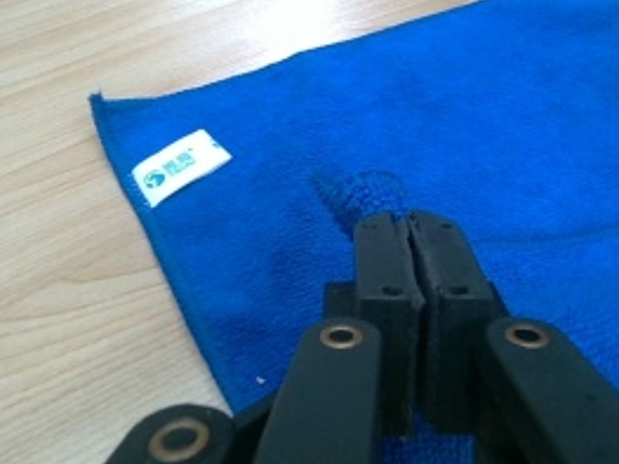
What is the true 3D distance from the label at (182, 163) to the blue cloth at (577, 121)? In inches, please. Leave out the unit.
Answer:
6.7
What's the physical length of the label? In inches, please. Leave out the unit.
Answer:
1.4
Tell me the distance from the viewpoint to the blue cloth. In inches, please. Leave out the unit.
Answer:
8.9
Tell me the distance between the camera and the label. In inches, please. Leave out the unit.
Answer:
7.8
